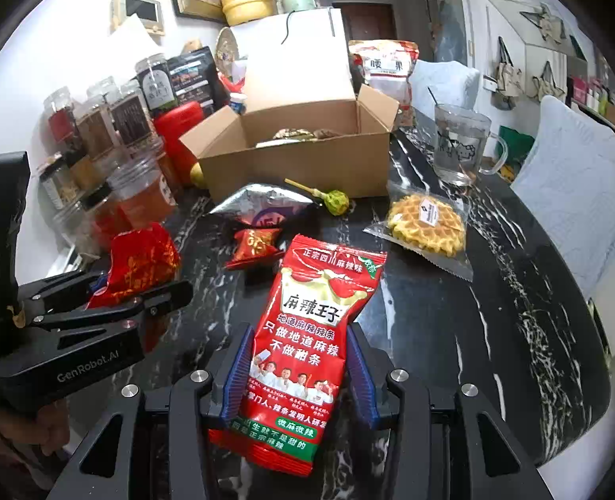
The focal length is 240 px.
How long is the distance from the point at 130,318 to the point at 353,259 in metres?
0.127

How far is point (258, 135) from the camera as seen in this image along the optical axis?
465 mm

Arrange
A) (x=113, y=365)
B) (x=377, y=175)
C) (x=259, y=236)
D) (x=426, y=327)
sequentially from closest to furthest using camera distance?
(x=113, y=365), (x=426, y=327), (x=259, y=236), (x=377, y=175)

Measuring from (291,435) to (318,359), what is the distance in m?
0.040

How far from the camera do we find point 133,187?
0.267 m

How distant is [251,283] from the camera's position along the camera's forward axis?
0.228 metres

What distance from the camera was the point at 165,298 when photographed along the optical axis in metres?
0.125

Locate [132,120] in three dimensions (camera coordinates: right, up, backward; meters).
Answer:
(-0.264, 0.203, -0.264)

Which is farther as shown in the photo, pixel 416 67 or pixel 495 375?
pixel 416 67

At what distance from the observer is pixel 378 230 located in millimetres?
258

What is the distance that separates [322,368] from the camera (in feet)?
0.346

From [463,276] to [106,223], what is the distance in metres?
0.454

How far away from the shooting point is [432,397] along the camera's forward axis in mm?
66

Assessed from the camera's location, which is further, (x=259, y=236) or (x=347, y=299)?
(x=259, y=236)

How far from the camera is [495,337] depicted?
0.487 ft

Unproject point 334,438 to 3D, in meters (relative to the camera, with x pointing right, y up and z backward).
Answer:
(0.019, -0.120, -0.122)

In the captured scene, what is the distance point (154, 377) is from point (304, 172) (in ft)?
0.871

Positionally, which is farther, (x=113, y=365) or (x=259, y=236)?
(x=259, y=236)

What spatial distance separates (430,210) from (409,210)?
0.91 inches

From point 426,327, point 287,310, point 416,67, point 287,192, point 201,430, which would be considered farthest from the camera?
point 416,67

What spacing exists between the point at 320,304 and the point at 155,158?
32.9 centimetres

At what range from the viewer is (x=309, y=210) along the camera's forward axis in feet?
0.984

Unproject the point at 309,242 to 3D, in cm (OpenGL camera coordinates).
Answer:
(0.1, 0.5, -15.1)
